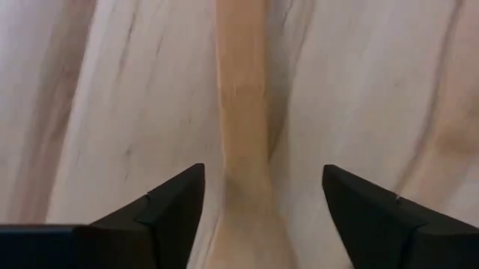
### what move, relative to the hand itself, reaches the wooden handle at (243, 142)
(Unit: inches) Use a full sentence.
To touch the wooden handle at (243, 142), the robot must shift its gripper 0.4 in left, 0.5 in up and 0.6 in forward.

